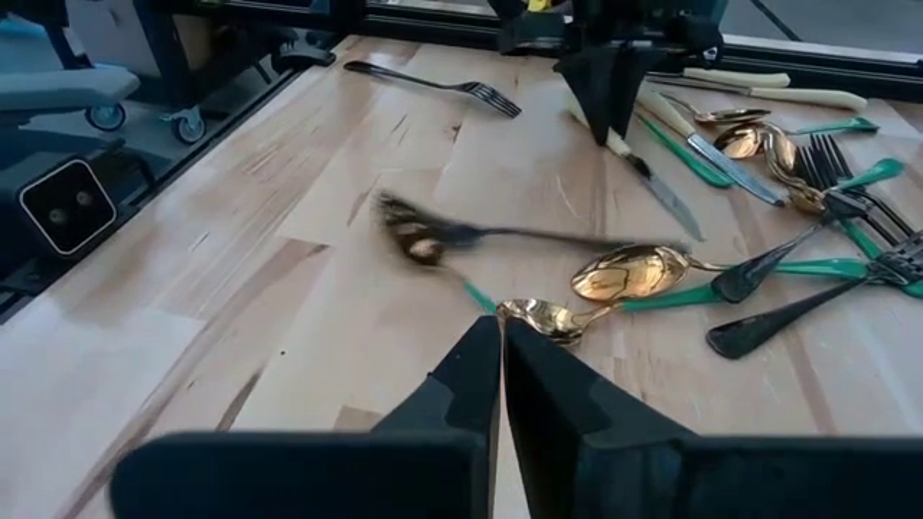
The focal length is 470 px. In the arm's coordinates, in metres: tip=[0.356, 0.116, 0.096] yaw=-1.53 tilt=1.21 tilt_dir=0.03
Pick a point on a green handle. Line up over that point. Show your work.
Green handle: pixel (716, 179)
Where the gripper would land: below the picture
Error right in the picture ≈ 0.195 m
Error up in the picture ≈ 0.252 m
Picture right, in the arm's axes = (cos(yaw), sin(yaw)) = (cos(-1.53), sin(-1.53)) = (0.041, -0.999)
Picture up, in the arm's axes = (-sin(yaw), cos(yaw)) = (0.999, 0.041)
Move = error right × picture right + error up × picture up = 0.195 × (0.041, -0.999) + 0.252 × (0.999, 0.041) = (0.260, -0.184) m
New position = tip + move = (0.356, 0.116) + (0.260, -0.184) = (0.616, -0.068) m
Length of the move = √(0.260² + (-0.184)²) = 0.319 m
Lined up before the move (within 0.02 m)? 0.319 ≥ 0.02, so no
